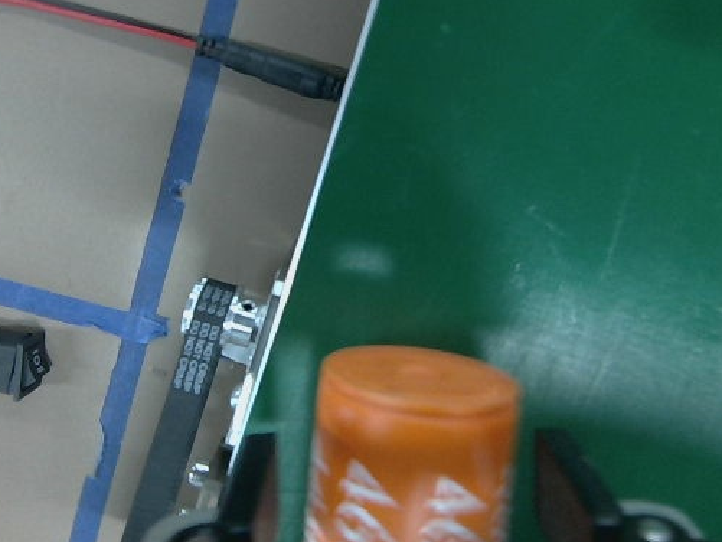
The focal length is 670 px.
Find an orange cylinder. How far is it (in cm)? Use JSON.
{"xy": [415, 424], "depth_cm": 13.8}
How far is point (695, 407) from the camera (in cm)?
17.6
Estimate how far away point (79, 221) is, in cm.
24.2
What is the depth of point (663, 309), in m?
0.173
